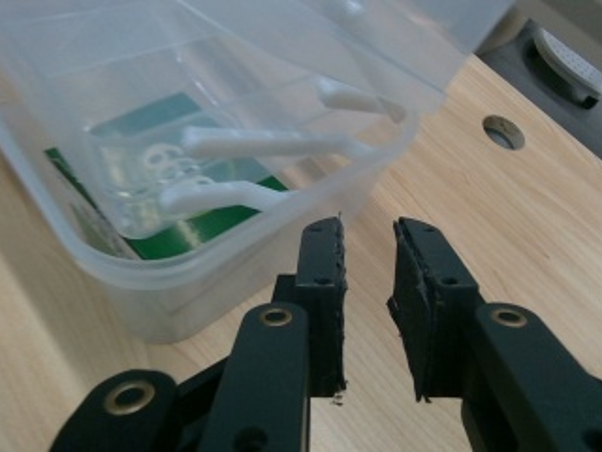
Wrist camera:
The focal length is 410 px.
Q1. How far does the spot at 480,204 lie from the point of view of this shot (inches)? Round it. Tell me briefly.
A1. Looking through the camera, the spot at 480,204 is about 14 in away.

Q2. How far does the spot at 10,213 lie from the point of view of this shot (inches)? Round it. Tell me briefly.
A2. Looking through the camera, the spot at 10,213 is about 10 in away.

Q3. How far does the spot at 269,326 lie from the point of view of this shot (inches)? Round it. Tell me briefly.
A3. Looking through the camera, the spot at 269,326 is about 3 in away.

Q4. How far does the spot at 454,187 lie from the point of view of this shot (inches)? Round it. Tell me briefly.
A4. Looking through the camera, the spot at 454,187 is about 14 in away.

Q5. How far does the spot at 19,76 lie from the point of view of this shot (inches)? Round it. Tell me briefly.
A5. Looking through the camera, the spot at 19,76 is about 12 in away.

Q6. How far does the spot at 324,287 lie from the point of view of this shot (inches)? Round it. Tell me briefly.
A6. Looking through the camera, the spot at 324,287 is about 3 in away.

